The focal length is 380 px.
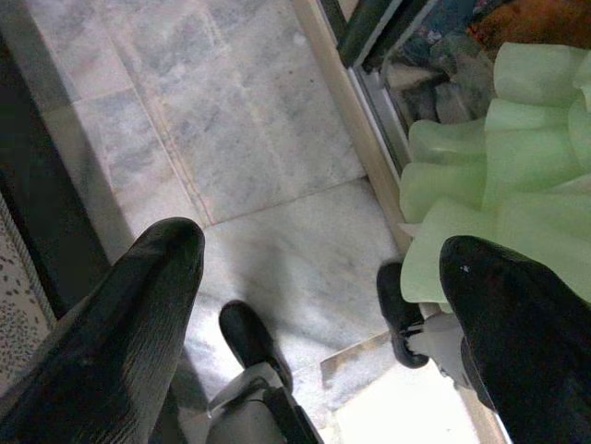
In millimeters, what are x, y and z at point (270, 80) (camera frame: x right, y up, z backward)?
(-52, 252, -660)

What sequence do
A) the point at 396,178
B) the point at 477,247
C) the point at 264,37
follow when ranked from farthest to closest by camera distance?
the point at 264,37
the point at 396,178
the point at 477,247

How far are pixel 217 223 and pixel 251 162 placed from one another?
0.122 metres

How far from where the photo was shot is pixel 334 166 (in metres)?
0.671

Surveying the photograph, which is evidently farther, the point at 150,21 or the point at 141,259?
the point at 150,21

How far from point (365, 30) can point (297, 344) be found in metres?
0.504

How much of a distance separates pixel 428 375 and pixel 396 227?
0.291 metres

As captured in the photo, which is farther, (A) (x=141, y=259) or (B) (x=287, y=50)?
(B) (x=287, y=50)

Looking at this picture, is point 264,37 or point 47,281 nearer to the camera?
point 47,281

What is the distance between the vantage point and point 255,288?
65.4cm

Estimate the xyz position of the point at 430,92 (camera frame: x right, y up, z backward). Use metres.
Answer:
(0.190, 0.190, -0.540)

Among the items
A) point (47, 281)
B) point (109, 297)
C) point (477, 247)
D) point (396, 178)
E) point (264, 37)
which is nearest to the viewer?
point (109, 297)

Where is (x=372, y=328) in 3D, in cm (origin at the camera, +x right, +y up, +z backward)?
(13.2, -19.1, -67.8)

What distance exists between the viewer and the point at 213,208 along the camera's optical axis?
648 mm

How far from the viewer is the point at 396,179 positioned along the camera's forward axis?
1.942 feet

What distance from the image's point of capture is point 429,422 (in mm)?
697

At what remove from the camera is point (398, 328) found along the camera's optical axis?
2.114 feet

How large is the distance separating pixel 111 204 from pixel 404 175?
18.94 inches

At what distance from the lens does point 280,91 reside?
2.170ft

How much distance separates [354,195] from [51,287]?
474mm

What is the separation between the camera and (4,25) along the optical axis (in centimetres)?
61.3

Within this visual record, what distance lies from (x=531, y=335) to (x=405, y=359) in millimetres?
634

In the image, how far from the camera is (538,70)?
30.2 cm
